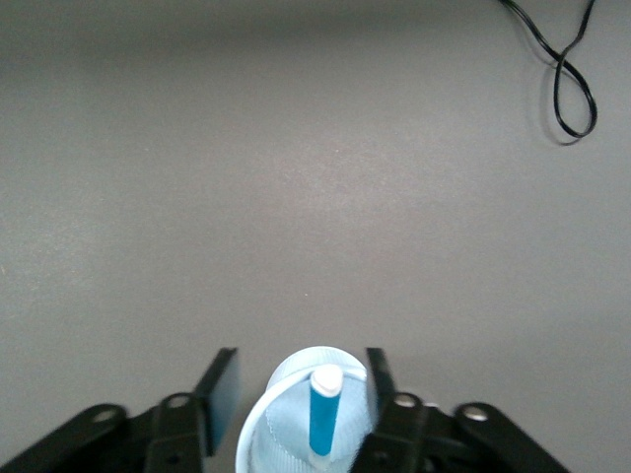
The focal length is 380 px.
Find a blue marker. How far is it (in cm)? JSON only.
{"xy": [323, 419], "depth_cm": 18.4}
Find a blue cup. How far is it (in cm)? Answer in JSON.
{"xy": [271, 424], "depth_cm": 24.9}
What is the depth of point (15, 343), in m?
0.263
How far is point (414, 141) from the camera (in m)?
0.312
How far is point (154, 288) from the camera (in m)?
0.277
